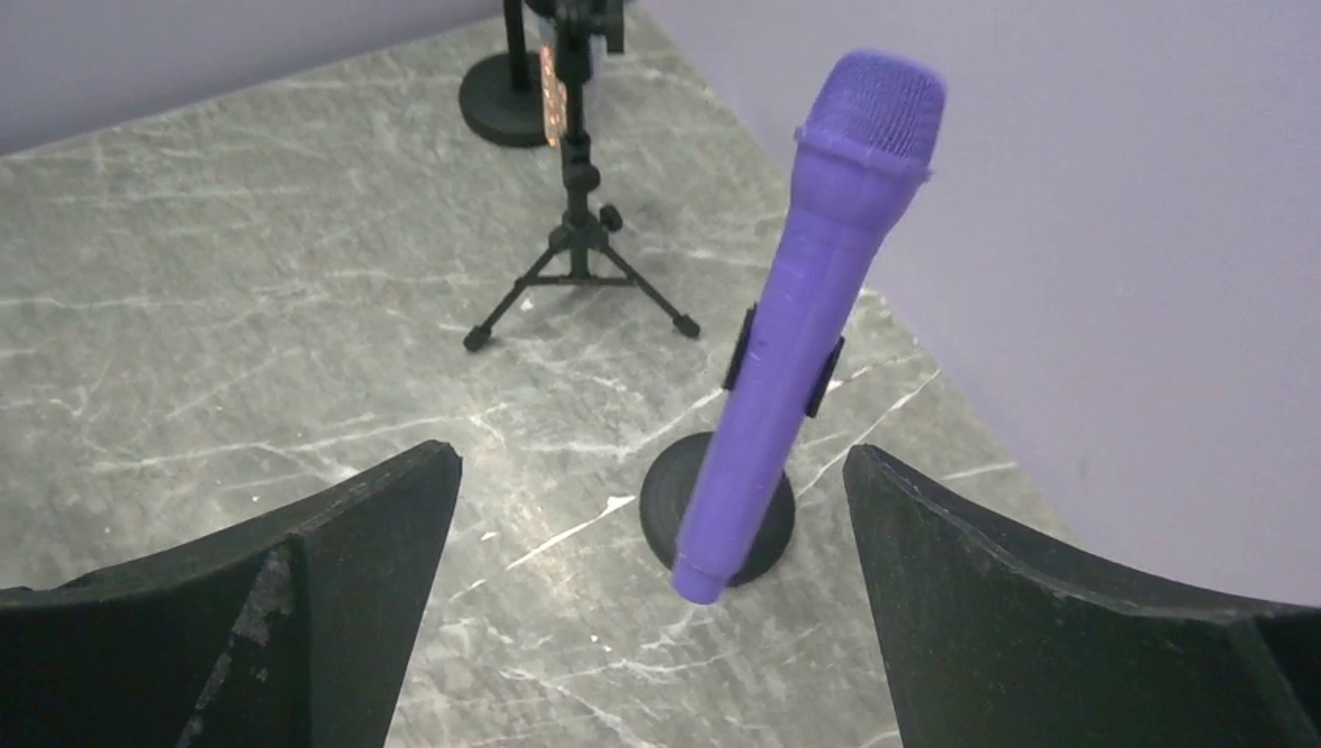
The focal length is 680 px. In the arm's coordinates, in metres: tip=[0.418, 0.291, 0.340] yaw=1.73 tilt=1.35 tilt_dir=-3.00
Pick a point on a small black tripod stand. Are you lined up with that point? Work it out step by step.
Small black tripod stand: at (575, 240)
Spot straight below the gripper: (618, 633)
Gap right in the picture ≈ -0.042 m
Gap up in the picture ≈ 0.253 m
Picture right, in the arm's axes = (cos(yaw), sin(yaw)) = (cos(1.73), sin(1.73)) = (-0.159, 0.987)
Picture up, in the arm's axes = (-sin(yaw), cos(yaw)) = (-0.987, -0.159)
Move = gap right × picture right + gap up × picture up = -0.042 × (-0.159, 0.987) + 0.253 × (-0.987, -0.159) = (-0.243, -0.082) m
New position = tip + move = (0.418, 0.291) + (-0.243, -0.082) = (0.175, 0.209) m
Distance to move = √((-0.243)² + (-0.082)²) = 0.256 m
Lined up (within 0.02 m)? 0.256 ≥ 0.02, so no
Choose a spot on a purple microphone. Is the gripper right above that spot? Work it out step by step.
Purple microphone: at (868, 131)
Spot straight below the gripper: (618, 633)
Gap right in the picture ≈ 0.063 m
Gap up in the picture ≈ 0.100 m
Picture right, in the arm's axes = (cos(yaw), sin(yaw)) = (cos(1.73), sin(1.73)) = (-0.159, 0.987)
Picture up, in the arm's axes = (-sin(yaw), cos(yaw)) = (-0.987, -0.159)
Move = gap right × picture right + gap up × picture up = 0.063 × (-0.159, 0.987) + 0.100 × (-0.987, -0.159) = (-0.109, 0.046) m
New position = tip + move = (0.418, 0.291) + (-0.109, 0.046) = (0.309, 0.337) m
Distance to move = √((-0.109)² + 0.046²) = 0.118 m
Lined up (within 0.02 m)? 0.118 ≥ 0.02, so no
